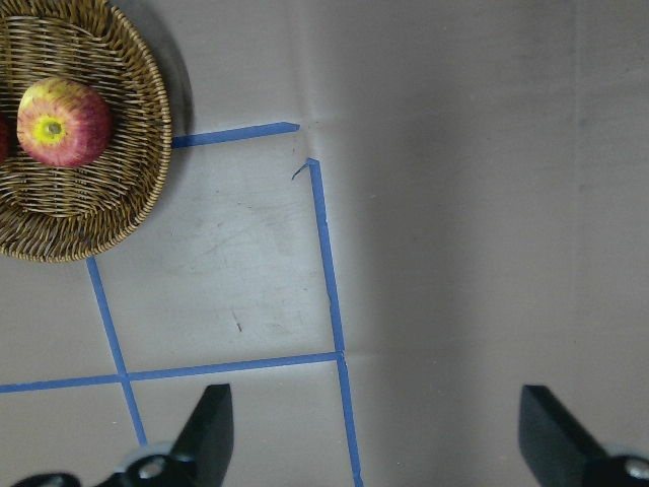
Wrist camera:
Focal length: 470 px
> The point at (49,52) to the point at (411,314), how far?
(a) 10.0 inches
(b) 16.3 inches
b
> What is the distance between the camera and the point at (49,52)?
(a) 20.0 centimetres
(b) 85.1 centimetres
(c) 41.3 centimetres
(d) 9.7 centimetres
c
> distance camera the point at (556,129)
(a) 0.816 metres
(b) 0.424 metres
b
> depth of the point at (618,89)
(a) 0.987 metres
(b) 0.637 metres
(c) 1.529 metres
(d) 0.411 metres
d
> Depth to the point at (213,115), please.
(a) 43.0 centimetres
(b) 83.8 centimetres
a
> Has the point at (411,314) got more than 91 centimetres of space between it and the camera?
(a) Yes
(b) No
b
